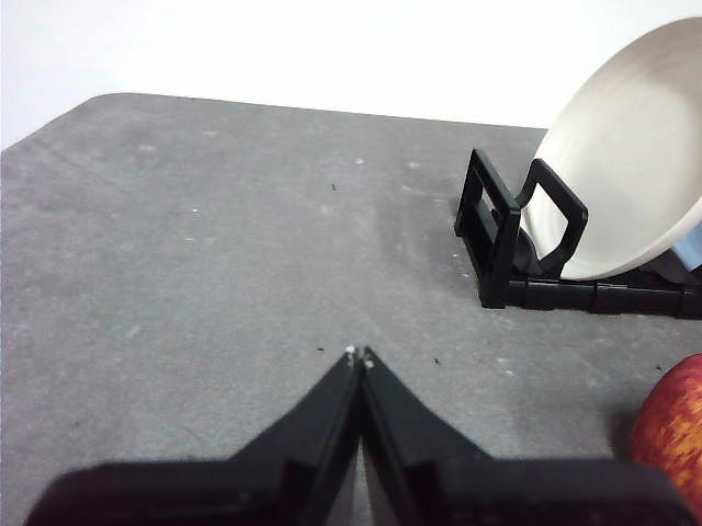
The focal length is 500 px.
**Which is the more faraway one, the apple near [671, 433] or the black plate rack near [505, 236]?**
the black plate rack

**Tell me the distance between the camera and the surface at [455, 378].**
11.9 inches

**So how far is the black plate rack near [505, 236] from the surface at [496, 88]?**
19.8 inches

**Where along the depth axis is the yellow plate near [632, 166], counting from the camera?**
15.1 inches

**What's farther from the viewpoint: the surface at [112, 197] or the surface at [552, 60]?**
the surface at [552, 60]

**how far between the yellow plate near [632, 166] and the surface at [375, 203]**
8.9 inches

